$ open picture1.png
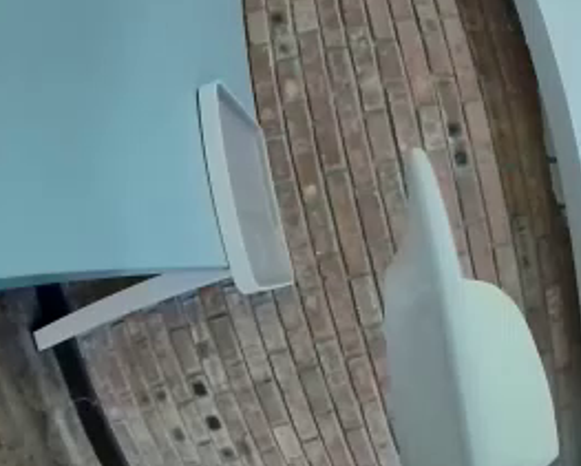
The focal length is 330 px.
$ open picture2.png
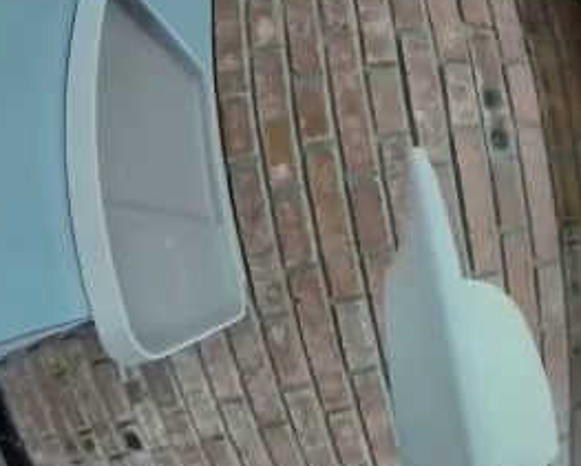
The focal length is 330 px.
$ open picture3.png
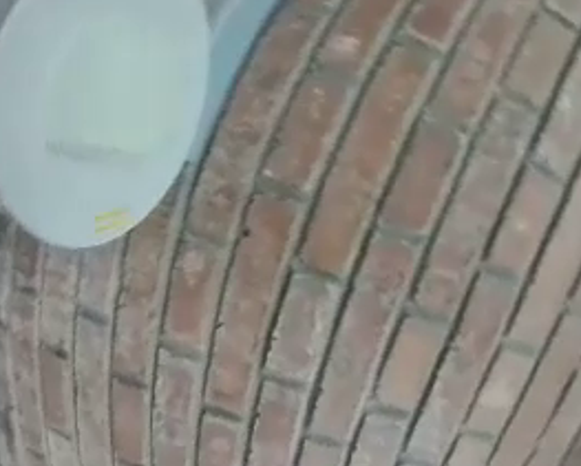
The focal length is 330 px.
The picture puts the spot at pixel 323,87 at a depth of 34 cm.
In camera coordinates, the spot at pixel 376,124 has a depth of 33 cm.
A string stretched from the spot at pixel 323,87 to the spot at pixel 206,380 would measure 32 cm.
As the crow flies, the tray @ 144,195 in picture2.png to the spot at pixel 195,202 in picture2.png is 10 cm.
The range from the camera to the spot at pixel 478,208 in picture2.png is 50 cm.
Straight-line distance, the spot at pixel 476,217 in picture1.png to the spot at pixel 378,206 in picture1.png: 23 cm.
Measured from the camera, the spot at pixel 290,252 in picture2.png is 55 cm away.
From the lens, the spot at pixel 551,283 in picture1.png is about 66 cm away.
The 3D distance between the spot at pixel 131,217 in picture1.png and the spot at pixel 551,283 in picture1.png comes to 85 cm.
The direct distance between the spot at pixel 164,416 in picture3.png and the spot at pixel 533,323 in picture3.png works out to 45 cm.
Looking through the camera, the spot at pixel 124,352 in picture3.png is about 39 cm away.
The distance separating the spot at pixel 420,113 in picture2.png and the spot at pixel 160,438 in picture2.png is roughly 73 cm.
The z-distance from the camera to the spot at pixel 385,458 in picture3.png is 32 cm.
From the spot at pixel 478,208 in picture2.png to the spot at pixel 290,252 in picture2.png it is 31 cm.
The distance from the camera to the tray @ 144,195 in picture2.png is 32 cm.
